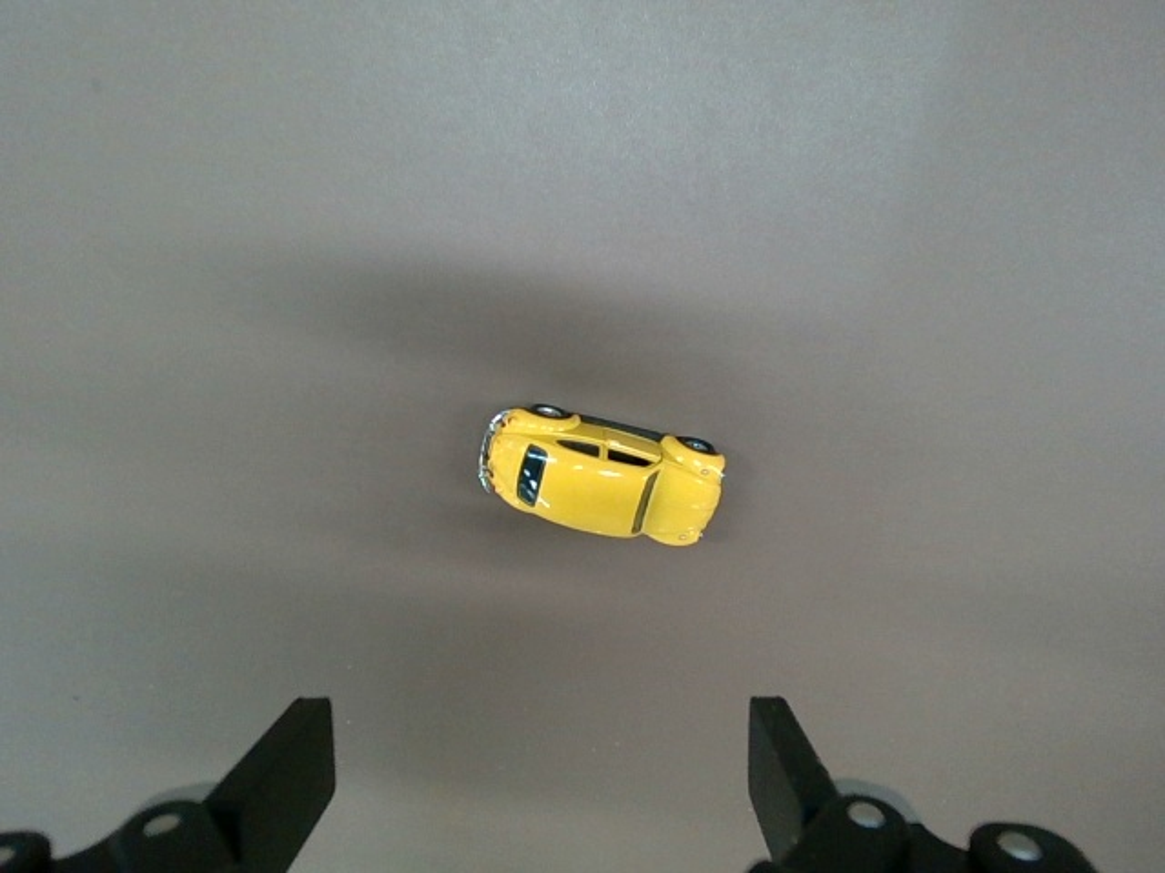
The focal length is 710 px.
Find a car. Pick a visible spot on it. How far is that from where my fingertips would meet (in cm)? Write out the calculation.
Where the fingertips would meet: pixel (543, 711), depth ≈ 16.4 cm
Car: pixel (597, 477), depth ≈ 28.7 cm
Ahead = object depth - fingertip depth = 28.7 - 16.4 = 12.3 cm
Right of the fingertips ≈ 1.4 cm
Down from the fingertips ≈ -4.9 cm
Total distance = sqrt(ahead^2 + right^2 + down^2) = sqrt(12.3^2 + 1.4^2 + (-4.9)^2) = 13.3 cm
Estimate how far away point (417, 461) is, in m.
0.323
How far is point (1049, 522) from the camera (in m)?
0.339
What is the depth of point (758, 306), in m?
0.300
